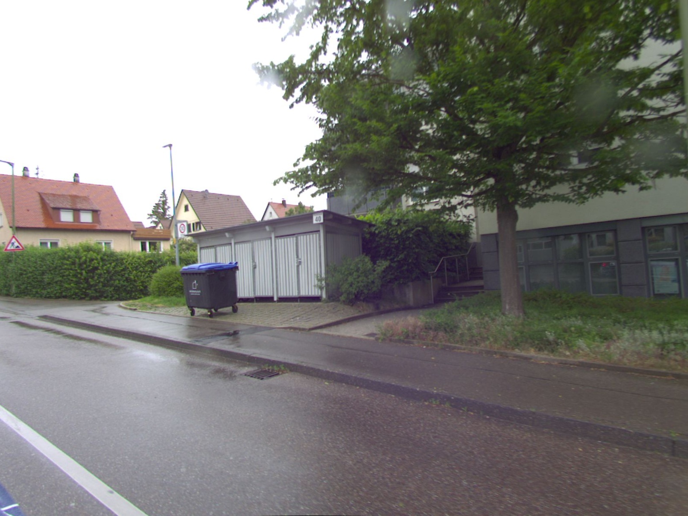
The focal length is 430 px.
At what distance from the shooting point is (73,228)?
3714 cm

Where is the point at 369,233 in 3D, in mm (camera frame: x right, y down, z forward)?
(710, -688, 12403)

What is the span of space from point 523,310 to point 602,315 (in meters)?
1.28

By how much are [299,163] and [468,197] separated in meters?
3.69

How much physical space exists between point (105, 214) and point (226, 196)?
60.6ft

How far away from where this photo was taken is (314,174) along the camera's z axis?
8567 mm

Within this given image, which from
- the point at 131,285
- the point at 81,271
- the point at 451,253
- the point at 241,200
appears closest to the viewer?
the point at 451,253

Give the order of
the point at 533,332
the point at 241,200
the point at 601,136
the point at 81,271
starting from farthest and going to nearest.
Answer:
the point at 241,200 → the point at 81,271 → the point at 601,136 → the point at 533,332

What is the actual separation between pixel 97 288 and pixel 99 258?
1.35 m

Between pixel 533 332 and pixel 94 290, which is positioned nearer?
pixel 533 332

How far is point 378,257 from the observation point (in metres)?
12.6

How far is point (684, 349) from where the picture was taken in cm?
551

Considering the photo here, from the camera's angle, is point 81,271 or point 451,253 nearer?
point 451,253

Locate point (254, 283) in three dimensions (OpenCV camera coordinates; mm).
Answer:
(-2606, 720, 12372)

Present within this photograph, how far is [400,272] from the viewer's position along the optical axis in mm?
12052

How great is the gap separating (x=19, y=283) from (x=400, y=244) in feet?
57.3

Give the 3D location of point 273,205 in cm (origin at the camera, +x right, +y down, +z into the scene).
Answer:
(-1069, -772, 6389)

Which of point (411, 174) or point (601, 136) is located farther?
point (411, 174)

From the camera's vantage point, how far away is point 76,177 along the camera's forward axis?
138 ft

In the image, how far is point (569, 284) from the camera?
1133cm

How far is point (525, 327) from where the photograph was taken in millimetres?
6877

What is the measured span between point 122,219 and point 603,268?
42431 millimetres

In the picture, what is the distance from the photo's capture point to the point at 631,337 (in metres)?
6.15
